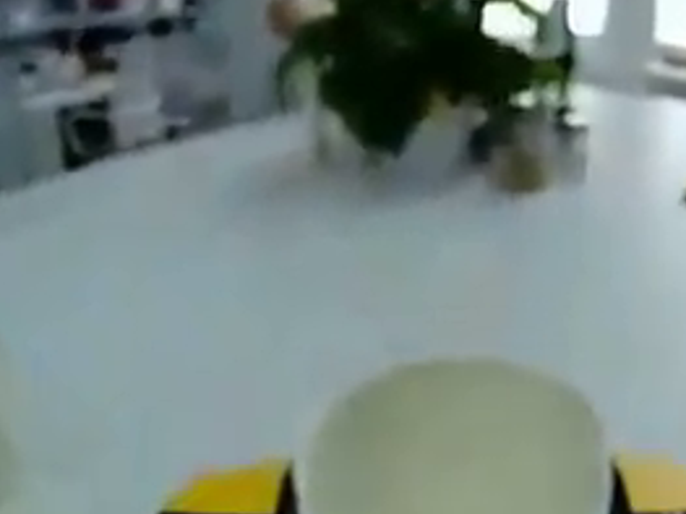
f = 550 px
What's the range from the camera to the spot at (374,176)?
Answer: 31.7 in
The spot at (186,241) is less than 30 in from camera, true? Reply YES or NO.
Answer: YES
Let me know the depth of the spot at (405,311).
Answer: 17.5 in
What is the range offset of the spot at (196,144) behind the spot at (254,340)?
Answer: 27.1 in
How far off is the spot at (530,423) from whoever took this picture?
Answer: 4.2 in
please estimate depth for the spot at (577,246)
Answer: 20.9 in
